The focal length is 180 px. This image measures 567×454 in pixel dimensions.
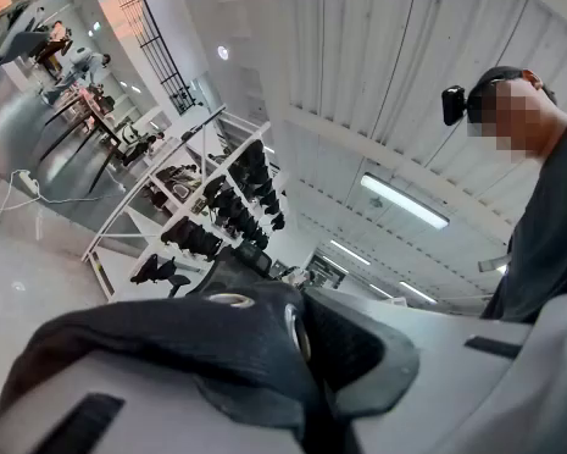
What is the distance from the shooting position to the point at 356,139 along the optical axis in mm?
1987

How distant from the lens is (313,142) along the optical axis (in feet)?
8.792

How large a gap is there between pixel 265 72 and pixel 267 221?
7.203 ft

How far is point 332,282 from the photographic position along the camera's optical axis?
6.478 metres

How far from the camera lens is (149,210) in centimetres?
425.4

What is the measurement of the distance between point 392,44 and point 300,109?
1.491 metres

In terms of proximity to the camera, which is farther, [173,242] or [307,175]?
[307,175]

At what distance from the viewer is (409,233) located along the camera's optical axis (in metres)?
3.132

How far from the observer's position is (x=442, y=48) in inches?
25.92

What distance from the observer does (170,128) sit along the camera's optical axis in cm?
539.6

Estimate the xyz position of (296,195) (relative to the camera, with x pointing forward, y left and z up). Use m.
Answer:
(5.069, -0.371, 0.866)

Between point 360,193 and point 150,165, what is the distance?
19.559 ft

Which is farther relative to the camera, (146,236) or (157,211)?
(157,211)

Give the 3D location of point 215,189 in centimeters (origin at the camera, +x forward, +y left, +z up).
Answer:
(130.9, 50.9, 26.5)

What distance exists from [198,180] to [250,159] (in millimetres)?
521

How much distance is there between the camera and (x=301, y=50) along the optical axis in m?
1.409

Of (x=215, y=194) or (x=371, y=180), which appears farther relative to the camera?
(x=371, y=180)

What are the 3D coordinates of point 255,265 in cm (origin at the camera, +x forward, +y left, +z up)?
(157.4, 23.8, -32.9)

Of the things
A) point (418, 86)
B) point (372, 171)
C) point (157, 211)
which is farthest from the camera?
point (157, 211)

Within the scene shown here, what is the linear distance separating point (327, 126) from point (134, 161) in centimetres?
578.7

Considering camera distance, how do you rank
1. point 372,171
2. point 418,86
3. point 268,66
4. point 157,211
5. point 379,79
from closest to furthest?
point 418,86
point 379,79
point 268,66
point 372,171
point 157,211

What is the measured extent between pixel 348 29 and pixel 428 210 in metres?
2.086

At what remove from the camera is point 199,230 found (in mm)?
1484
